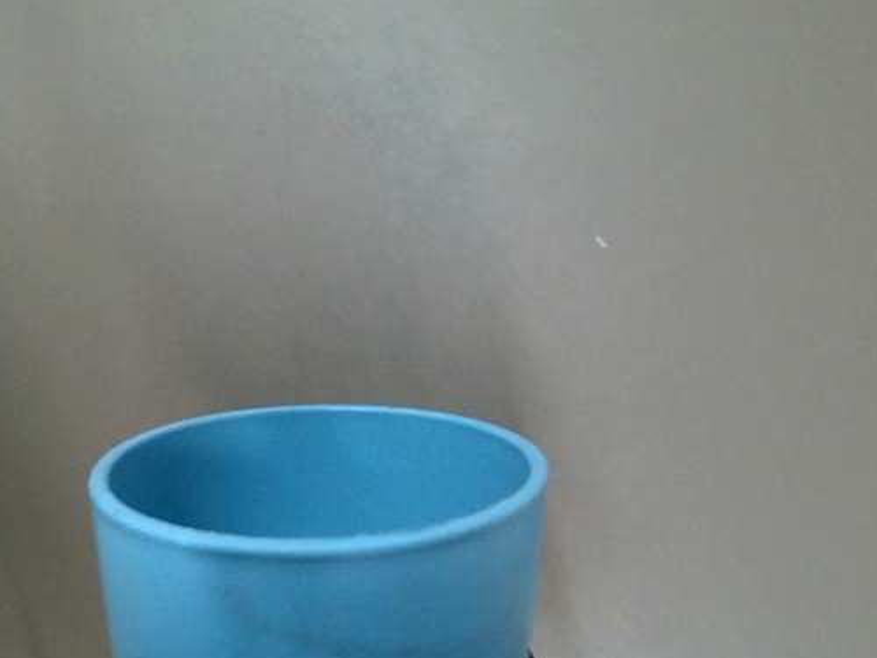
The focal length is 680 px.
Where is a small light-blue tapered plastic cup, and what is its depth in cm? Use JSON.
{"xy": [321, 567], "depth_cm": 8.5}
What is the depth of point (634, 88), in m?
0.234
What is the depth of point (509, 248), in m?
0.232
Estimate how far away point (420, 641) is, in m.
0.092
